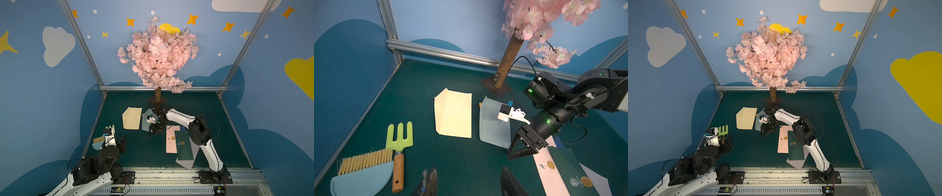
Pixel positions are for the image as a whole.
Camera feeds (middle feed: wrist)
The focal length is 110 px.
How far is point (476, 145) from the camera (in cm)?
36.3
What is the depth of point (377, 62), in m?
0.46
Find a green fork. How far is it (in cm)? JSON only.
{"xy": [400, 135], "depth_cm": 33.4}
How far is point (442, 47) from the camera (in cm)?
57.1
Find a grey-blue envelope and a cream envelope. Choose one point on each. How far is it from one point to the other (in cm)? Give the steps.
Grey-blue envelope: at (494, 125), depth ≈ 42.3 cm
Cream envelope: at (453, 115), depth ≈ 41.7 cm
Offset in the image plane ≈ 16.0 cm
Depth offset = 42.3 - 41.7 = 0.6 cm
Straight-line distance = sqrt(offset in the image plane^2 + depth offset^2) = sqrt(16.0^2 + 0.6^2) = 16.0 cm
